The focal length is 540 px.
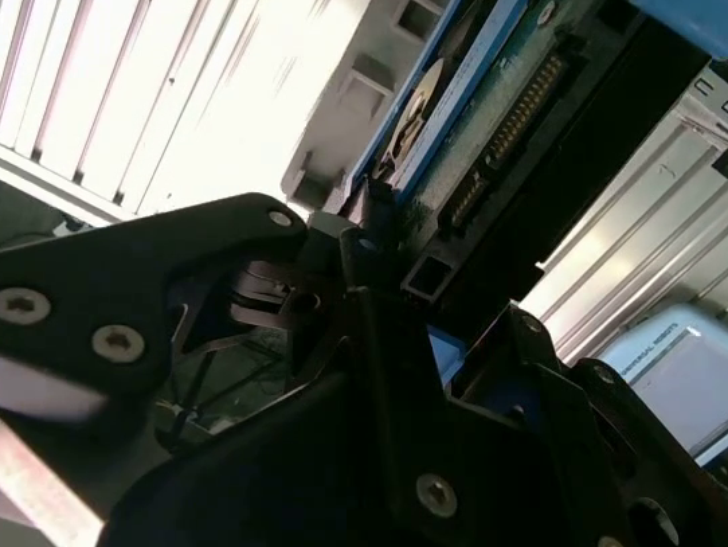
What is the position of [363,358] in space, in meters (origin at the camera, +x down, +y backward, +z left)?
(0.013, -0.084, 0.000)

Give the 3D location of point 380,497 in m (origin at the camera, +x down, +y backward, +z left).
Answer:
(0.027, -0.064, -0.002)

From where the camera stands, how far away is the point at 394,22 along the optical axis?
390mm

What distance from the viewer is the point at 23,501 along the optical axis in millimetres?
66

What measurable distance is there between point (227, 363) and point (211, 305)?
5.266ft

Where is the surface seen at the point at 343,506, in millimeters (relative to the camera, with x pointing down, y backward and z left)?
(29, -66, 3)

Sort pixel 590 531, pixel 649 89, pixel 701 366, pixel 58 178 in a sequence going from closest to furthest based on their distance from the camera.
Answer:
pixel 590 531
pixel 649 89
pixel 58 178
pixel 701 366

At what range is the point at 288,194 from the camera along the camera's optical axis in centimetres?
50.2

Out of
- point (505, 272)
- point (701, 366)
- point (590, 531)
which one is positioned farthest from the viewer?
point (701, 366)

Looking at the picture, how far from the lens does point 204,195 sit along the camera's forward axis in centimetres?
52.3

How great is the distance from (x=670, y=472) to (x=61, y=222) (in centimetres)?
166.7

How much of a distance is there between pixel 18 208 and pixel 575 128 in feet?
5.597

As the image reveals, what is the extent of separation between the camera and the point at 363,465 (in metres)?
0.070

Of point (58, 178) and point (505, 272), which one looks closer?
point (505, 272)

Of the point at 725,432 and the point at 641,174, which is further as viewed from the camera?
the point at 725,432

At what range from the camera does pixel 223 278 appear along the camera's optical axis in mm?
101

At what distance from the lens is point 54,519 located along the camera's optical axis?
0.210ft

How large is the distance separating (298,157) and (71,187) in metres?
0.227

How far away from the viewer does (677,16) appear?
0.274ft

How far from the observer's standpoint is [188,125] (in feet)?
1.597

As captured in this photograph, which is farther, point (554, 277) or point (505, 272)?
point (554, 277)

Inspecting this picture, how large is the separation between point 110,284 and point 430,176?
0.081m

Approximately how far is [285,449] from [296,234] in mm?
50
